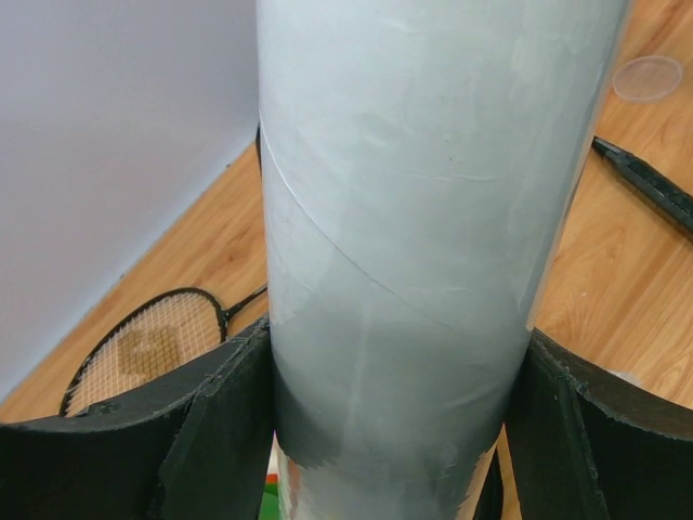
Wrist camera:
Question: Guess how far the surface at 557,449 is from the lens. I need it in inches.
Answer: Roughly 3.4 inches.

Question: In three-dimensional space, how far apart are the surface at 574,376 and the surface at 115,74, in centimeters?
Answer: Roughly 67.8 centimeters.

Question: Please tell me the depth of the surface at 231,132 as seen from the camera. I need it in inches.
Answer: Roughly 29.2 inches.

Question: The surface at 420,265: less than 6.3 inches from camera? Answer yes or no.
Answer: Yes.

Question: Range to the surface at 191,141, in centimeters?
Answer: Roughly 71.1 centimeters.

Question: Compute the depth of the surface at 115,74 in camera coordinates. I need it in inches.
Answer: Roughly 24.4 inches.

